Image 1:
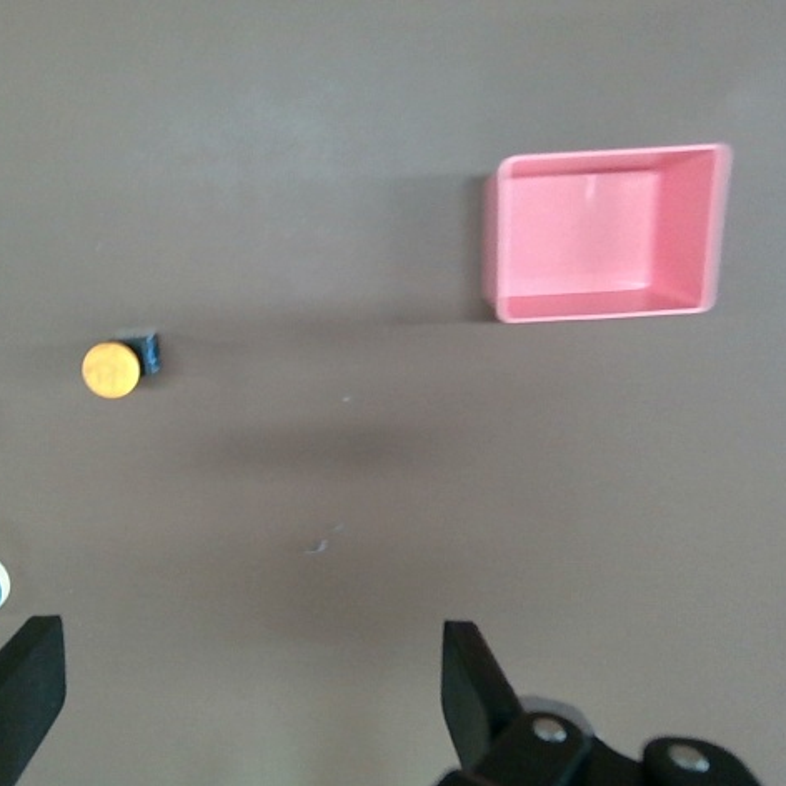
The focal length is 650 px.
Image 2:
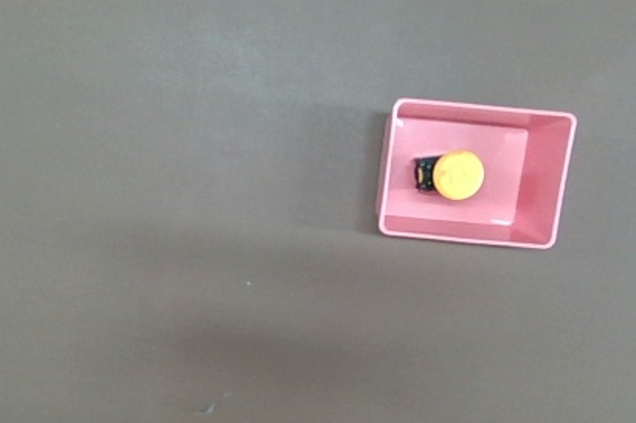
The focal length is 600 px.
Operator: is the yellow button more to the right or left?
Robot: right
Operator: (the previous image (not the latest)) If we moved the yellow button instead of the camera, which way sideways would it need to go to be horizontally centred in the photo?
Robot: right
